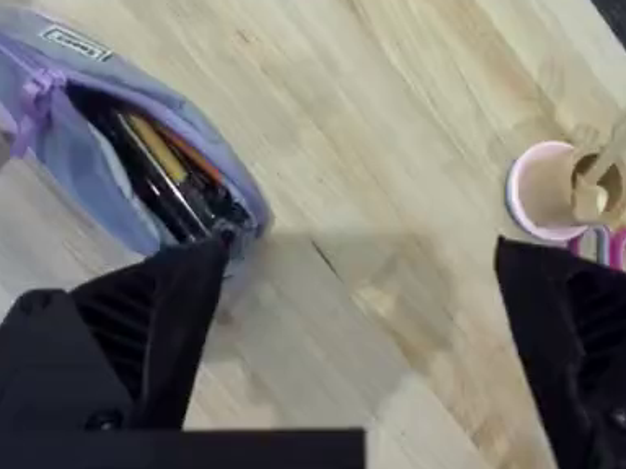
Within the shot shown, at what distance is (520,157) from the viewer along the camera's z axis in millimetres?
460

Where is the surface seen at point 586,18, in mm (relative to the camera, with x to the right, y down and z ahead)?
(232, -184, 485)

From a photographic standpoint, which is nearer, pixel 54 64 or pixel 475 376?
pixel 54 64

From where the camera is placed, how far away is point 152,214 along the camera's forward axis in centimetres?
36.5

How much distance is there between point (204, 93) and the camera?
44.2 cm

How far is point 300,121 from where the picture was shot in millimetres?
451

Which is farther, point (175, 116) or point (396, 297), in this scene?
point (396, 297)

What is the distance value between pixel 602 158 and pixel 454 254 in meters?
0.130

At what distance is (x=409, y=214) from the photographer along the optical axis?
0.461 meters

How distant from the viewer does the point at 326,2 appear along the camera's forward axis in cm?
45.5

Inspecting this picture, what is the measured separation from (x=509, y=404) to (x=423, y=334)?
0.092 meters

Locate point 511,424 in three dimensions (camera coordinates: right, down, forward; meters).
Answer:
(0.157, 0.151, 0.470)

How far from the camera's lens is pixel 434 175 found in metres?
0.465

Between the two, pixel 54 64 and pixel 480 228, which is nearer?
pixel 54 64

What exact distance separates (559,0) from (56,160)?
0.409m

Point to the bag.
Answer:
[121,153]

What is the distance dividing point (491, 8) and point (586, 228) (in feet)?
0.642

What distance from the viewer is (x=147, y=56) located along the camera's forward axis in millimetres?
437
